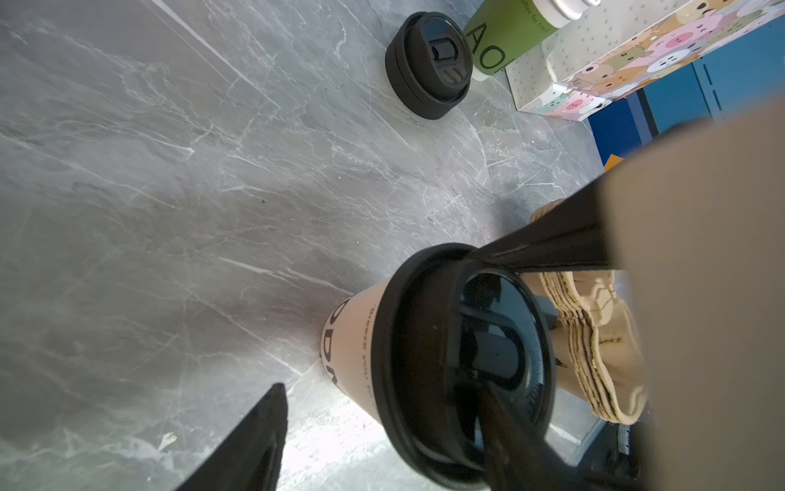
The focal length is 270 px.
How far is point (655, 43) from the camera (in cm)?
30.4
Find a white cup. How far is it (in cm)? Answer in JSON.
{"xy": [360, 348], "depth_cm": 12.1}
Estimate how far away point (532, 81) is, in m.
0.374
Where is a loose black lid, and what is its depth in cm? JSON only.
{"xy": [429, 64], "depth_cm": 24.8}
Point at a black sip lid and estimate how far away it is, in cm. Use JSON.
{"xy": [467, 361], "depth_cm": 9.5}
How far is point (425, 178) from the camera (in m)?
0.277
